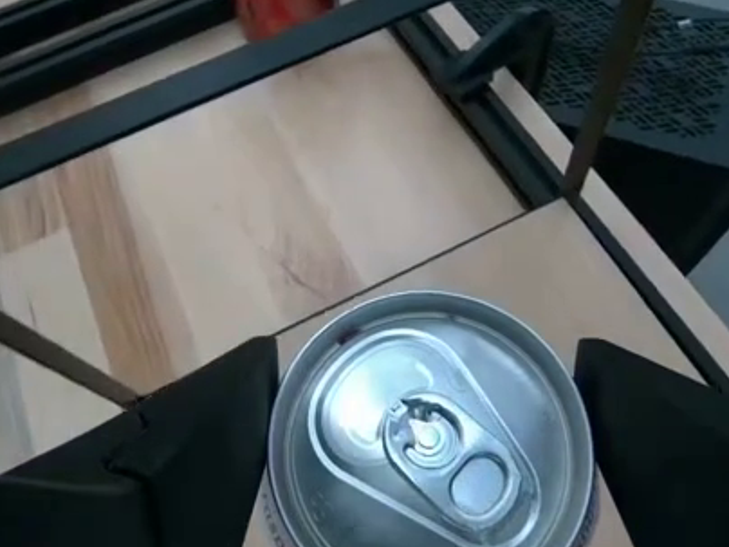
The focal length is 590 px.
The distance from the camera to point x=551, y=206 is 254 millimeters.
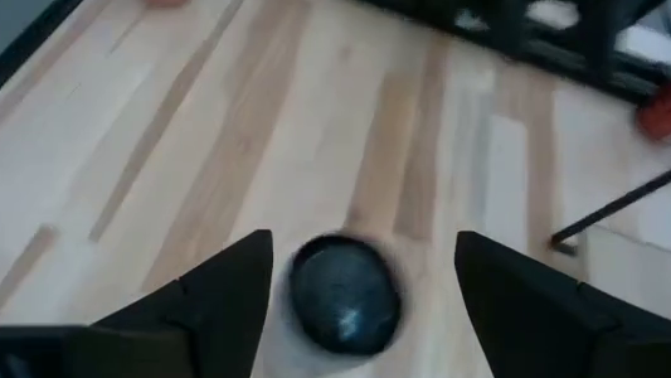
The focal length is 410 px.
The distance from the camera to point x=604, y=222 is 429 millimeters.
